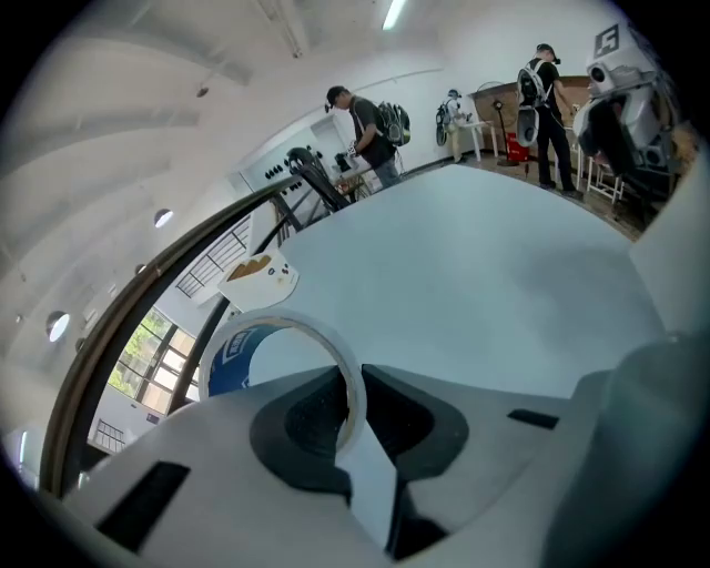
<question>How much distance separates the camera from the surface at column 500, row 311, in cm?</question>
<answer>14.5</answer>
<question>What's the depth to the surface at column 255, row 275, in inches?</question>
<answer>12.0</answer>
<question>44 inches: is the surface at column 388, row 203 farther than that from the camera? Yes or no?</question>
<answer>No.</answer>
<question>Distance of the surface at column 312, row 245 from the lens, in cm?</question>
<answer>50.4</answer>
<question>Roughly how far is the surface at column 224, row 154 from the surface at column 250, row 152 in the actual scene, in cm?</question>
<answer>63.1</answer>
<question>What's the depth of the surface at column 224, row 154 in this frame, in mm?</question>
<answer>2797</answer>
